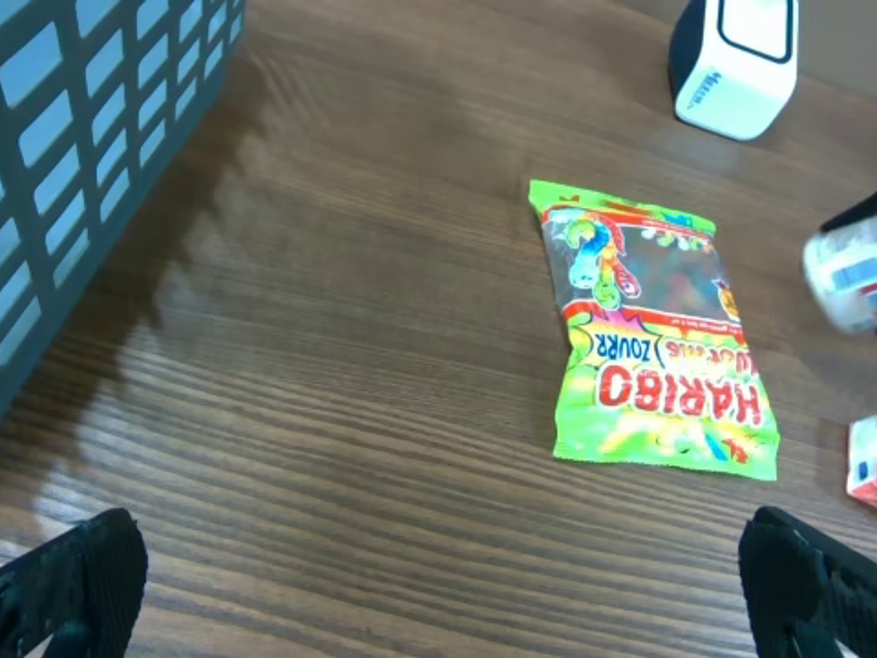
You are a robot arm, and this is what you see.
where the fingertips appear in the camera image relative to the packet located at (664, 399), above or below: Below
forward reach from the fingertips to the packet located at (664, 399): 0.198 metres
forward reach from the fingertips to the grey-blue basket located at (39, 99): 0.113 metres
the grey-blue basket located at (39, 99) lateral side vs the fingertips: Left
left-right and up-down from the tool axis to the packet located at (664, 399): 0.115 metres to the right and 0.101 metres down
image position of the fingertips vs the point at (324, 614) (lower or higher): Higher
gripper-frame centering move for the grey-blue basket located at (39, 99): 0.120 metres to the left and 0.057 metres up
